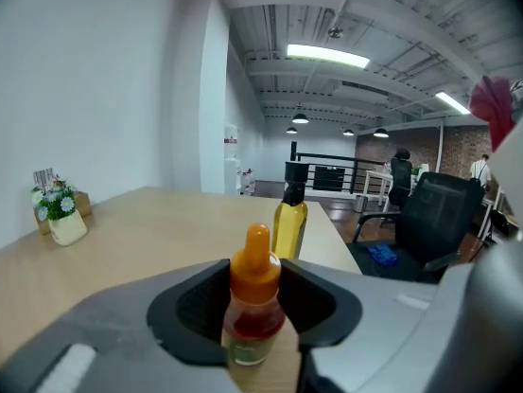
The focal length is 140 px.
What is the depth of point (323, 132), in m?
4.225
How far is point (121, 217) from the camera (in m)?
0.395
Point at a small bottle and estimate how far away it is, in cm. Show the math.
Position in the image: (289, 214)
Edge pixels: (277, 208), (306, 213)
Size in pixels = √((306 − 277)² + (213 − 208)²) = 29 px
Actual size ≈ 4.2 cm
Depth = focal length × actual size ÷ size in pixels = 140 × 4.2 ÷ 29 = 20.3 cm
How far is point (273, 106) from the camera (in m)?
4.251
